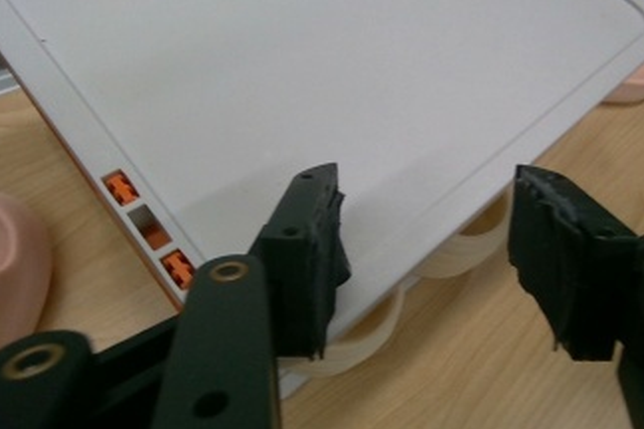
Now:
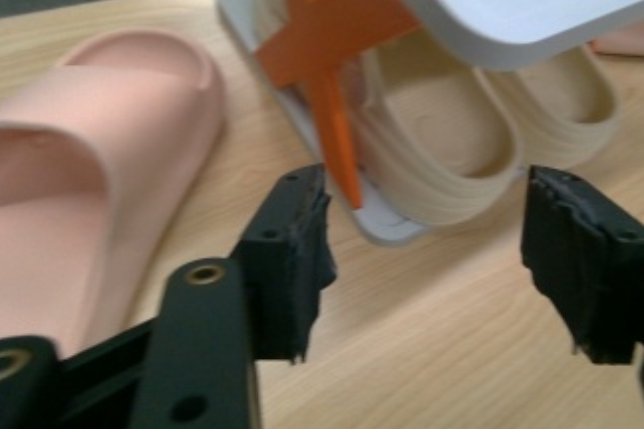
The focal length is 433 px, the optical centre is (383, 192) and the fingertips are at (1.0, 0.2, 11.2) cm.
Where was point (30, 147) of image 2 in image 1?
out of view
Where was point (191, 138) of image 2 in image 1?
[5, 317]
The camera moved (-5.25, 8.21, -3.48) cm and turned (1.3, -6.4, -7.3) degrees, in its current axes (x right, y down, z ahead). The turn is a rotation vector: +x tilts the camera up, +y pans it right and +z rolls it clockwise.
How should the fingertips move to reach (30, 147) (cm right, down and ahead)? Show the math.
Match in image 1: out of view, so can't triangulate
Depth by eye ≈ 24.1 cm
Right of the camera ≈ -19.9 cm
Down from the camera ≈ -2.5 cm
Offset = (right, down, depth) − fingertips = (-19.9, -2.5, 24.1) − (1.0, 0.2, 11.2) = (-20.9, -2.7, 12.9) cm
Between the fingers? no
